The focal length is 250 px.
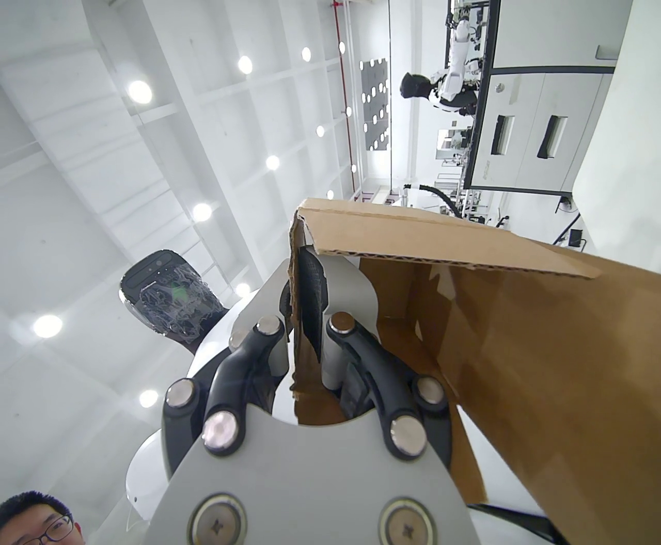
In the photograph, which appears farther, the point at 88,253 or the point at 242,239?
the point at 242,239

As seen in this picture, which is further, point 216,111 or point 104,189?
point 216,111

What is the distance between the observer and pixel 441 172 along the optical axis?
736.5 centimetres

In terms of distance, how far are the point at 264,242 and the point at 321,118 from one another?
3.619 m

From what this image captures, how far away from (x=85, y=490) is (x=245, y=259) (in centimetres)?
405.6

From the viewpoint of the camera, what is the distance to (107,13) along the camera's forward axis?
277.8cm

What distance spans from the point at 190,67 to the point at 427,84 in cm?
348.0

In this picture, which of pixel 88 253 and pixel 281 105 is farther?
pixel 281 105

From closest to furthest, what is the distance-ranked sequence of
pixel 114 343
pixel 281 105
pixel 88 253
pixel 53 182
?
pixel 53 182 < pixel 88 253 < pixel 114 343 < pixel 281 105

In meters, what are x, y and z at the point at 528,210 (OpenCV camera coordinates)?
(3.071, -0.806, 3.431)

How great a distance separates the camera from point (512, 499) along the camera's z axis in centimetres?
27.1

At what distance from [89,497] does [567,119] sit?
5.937 m

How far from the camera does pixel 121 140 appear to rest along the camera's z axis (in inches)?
118.06

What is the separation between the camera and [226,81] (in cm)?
395.0

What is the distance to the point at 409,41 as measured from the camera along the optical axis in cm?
619.7

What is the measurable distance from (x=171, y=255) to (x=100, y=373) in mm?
4073

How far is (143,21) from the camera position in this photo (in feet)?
9.435

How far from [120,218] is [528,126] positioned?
13.074ft

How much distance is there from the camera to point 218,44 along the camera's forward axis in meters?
3.740

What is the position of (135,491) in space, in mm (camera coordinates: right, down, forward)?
(-248, 306, 310)

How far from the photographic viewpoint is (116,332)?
3.369 m

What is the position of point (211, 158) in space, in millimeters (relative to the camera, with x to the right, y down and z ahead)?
(-1652, -1642, 3765)

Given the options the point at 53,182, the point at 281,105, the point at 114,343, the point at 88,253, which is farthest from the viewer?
the point at 281,105
